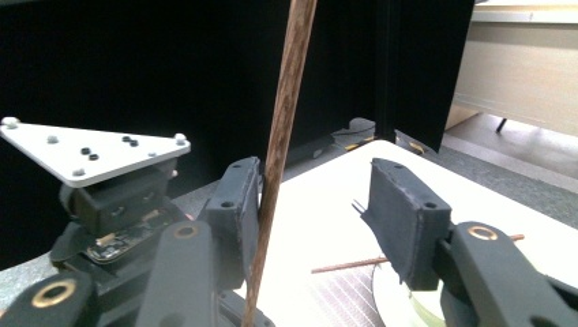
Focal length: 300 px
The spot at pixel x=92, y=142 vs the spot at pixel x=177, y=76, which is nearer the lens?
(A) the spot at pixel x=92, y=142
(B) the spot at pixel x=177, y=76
A
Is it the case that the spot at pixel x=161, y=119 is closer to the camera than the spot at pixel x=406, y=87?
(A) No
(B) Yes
B
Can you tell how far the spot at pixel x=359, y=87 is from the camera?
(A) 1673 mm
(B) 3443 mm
A
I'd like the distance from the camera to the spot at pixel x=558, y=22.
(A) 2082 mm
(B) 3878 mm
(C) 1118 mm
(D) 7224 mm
C
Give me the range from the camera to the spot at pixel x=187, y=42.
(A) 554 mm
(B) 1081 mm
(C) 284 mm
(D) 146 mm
B
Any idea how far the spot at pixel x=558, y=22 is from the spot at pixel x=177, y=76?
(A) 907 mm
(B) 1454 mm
B
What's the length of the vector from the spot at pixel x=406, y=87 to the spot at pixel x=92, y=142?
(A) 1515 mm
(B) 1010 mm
A
